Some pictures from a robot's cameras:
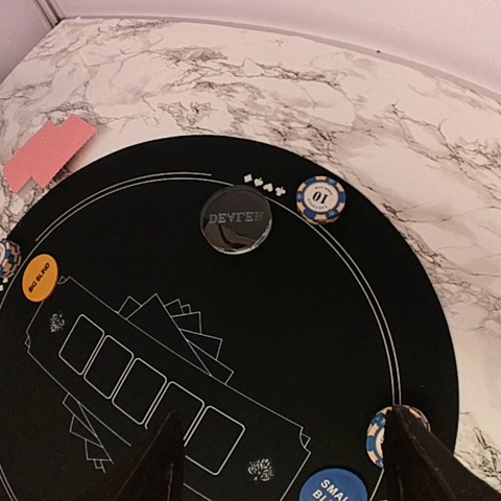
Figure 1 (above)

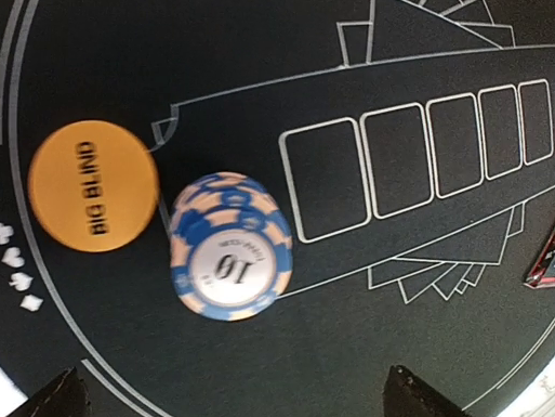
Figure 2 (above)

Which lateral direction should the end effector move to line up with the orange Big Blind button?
left
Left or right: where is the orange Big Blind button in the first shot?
left
